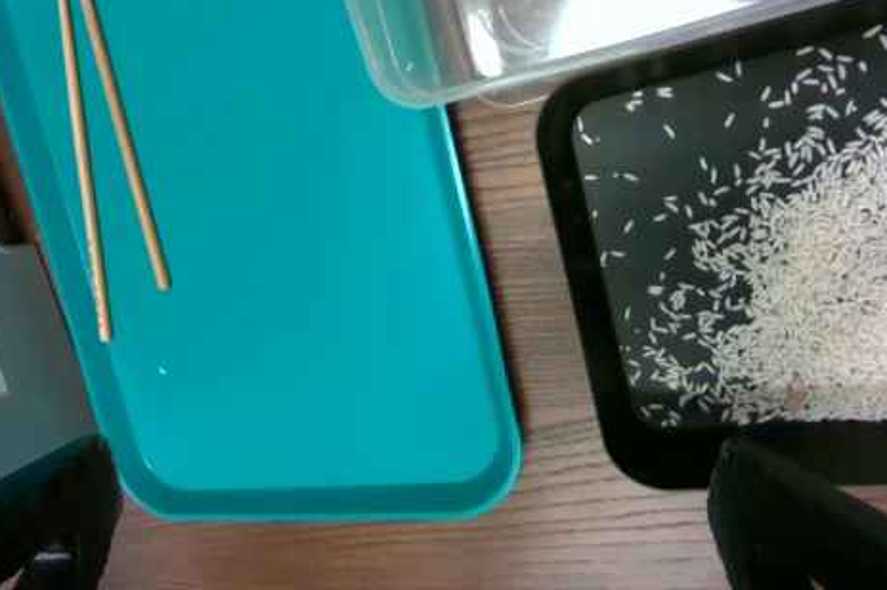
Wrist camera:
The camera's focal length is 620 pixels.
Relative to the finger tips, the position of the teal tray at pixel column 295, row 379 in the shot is higher.
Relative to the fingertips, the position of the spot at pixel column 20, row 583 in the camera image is lower.
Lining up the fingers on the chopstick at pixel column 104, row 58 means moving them 19.8 cm to the left and 1.6 cm up.
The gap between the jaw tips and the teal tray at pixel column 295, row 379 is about 30.3 cm.
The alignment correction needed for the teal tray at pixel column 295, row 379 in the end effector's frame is 7.4 cm to the left and 16.5 cm down.
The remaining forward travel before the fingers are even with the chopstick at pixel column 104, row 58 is 33.3 cm.
